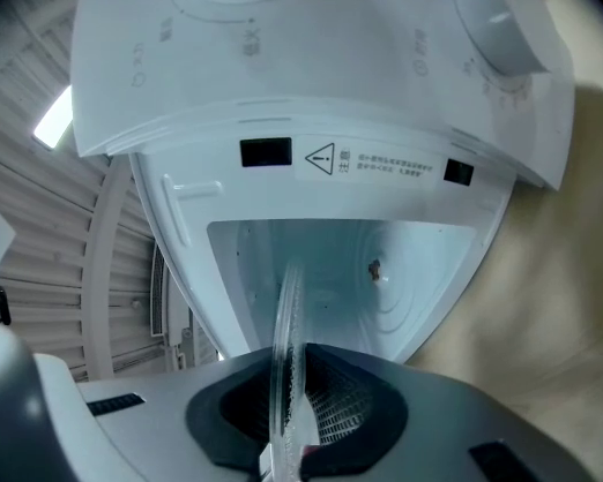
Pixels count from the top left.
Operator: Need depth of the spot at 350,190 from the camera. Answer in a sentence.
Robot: I'd estimate 8.2 centimetres.
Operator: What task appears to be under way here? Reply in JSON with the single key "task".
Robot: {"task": "moving a clear plate into or out of a microwave"}
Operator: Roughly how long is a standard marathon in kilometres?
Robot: About 42 kilometres
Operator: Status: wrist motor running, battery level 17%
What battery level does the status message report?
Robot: The battery level is reported as 17%.
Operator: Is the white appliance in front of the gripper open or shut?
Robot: It is open, with its inner cavity in view.
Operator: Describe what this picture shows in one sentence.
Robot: A gripper holds a clear, thin-edged object in front of an open white microwave with control knobs, in a room with pale corrugated surfaces and a bright light.
